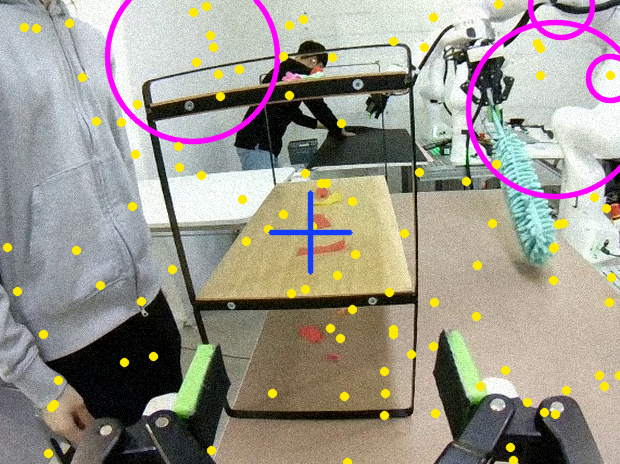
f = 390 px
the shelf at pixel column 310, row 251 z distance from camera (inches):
16.8
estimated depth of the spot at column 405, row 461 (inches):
12.9
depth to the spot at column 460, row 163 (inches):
72.5
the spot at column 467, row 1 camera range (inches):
26.6
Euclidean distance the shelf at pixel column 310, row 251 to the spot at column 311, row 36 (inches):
122.7
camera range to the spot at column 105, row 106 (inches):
21.6
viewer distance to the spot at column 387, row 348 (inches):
19.5
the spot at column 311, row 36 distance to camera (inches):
120.0
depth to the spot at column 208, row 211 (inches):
45.4
